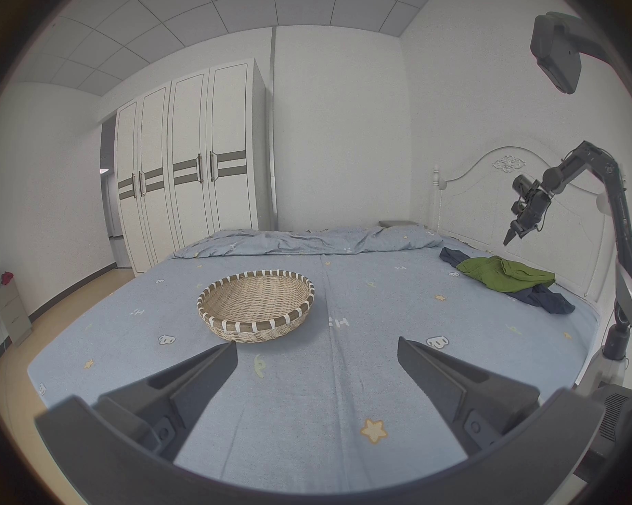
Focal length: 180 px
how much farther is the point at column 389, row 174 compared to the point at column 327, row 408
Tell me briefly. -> Around 1.59 m deeper.
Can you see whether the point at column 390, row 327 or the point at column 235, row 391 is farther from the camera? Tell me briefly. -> It's the point at column 390, row 327.
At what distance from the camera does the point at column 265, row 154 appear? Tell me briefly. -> 1.63 m, roughly.
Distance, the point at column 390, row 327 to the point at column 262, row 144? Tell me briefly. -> ~1.79 m
